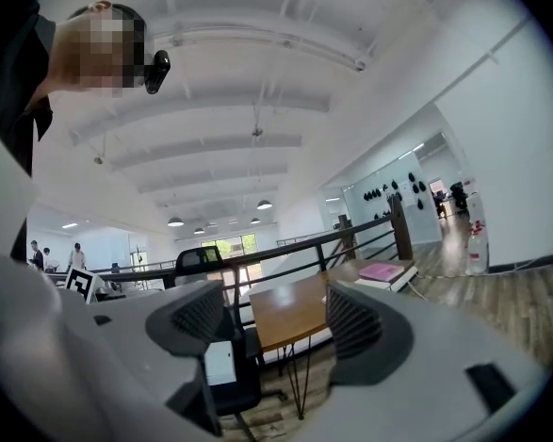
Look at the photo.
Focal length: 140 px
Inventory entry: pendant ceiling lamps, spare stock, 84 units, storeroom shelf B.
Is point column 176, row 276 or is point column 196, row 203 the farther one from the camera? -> Point column 196, row 203.
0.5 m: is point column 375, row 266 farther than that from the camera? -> Yes.
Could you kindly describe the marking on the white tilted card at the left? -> A black-and-white square marker pattern
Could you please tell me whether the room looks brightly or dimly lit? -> The room looks brightly lit.
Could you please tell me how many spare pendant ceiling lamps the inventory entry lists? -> The inventory entry lists 84 units of spare pendant ceiling lamps.
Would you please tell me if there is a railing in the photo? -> Yes, there is.
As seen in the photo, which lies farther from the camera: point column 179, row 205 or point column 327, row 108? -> Point column 179, row 205.
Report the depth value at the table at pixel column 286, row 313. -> 0.63 m.
